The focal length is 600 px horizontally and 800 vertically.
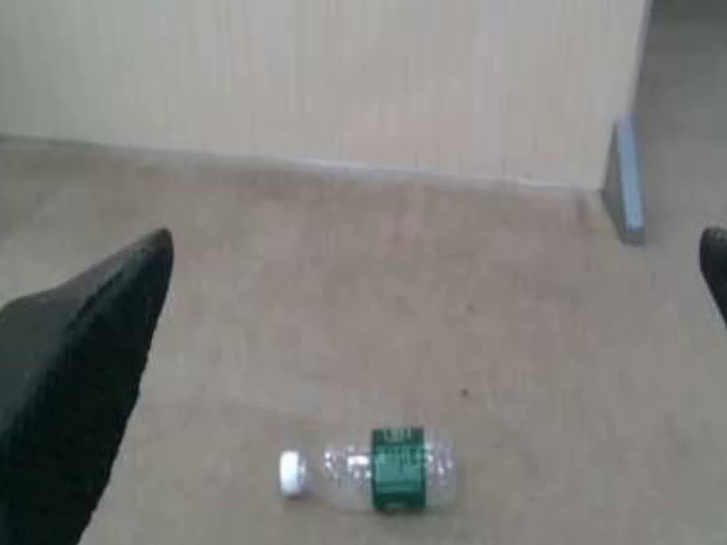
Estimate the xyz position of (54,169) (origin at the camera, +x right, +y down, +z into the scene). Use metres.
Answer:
(-0.545, -0.137, 1.071)

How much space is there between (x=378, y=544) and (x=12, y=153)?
0.919m

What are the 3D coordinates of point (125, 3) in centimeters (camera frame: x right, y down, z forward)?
(-40.7, -34.6, 102.4)

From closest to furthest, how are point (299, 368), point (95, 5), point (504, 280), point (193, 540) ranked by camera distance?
1. point (193, 540)
2. point (299, 368)
3. point (504, 280)
4. point (95, 5)

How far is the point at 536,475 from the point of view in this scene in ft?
2.025

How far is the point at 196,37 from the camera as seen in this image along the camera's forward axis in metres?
1.034

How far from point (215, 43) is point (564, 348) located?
2.258ft

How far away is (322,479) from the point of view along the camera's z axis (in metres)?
0.611

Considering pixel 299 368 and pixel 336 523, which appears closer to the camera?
pixel 336 523

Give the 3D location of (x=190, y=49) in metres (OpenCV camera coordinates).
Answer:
(-0.302, -0.293, 1.048)

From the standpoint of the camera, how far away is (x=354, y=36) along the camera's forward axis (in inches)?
39.19

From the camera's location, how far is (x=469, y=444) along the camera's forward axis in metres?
0.645

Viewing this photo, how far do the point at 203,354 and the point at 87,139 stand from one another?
0.595 metres

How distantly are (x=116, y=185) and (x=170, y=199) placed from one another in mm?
108

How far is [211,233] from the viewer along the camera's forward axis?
0.932m

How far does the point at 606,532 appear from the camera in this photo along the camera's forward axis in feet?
1.874

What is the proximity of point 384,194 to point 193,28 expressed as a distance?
39.1 cm

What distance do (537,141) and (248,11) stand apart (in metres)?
0.522

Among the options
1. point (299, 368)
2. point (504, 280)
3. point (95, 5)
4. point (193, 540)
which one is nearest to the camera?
point (193, 540)

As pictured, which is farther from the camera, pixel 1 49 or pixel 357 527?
pixel 1 49

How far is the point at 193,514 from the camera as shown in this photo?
0.578m

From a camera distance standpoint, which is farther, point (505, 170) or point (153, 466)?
point (505, 170)

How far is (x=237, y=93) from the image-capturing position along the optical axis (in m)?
1.073
